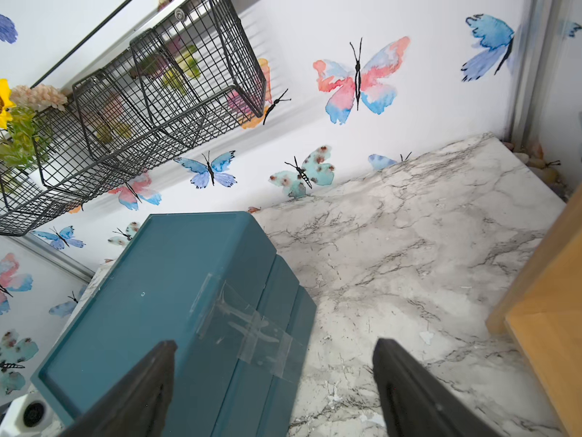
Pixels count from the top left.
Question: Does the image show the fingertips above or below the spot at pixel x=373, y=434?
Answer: above

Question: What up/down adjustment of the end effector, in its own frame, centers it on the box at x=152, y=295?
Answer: down 3.2 in

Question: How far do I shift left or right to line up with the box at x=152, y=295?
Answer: left 4.5 in

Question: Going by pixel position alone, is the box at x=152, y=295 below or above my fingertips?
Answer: above

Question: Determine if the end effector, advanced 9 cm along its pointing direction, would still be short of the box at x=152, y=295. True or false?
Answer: true

